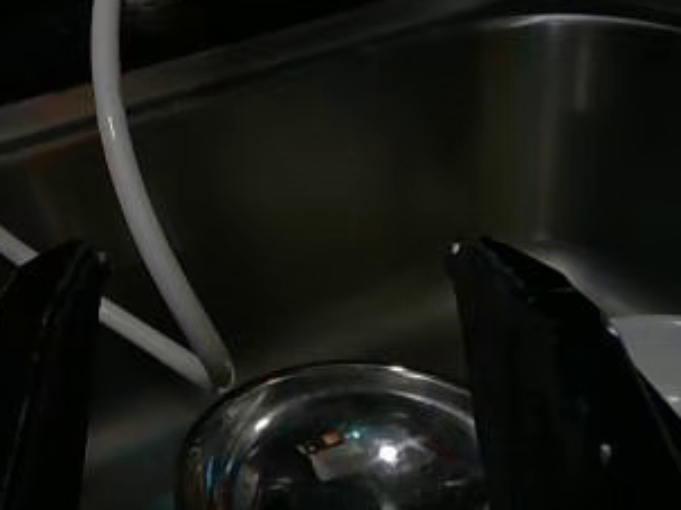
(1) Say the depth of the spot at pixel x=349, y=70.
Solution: 0.488 meters
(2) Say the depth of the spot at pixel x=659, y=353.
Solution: 0.513 meters
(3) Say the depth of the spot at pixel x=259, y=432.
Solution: 0.418 meters
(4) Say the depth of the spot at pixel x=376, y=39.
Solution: 0.502 meters
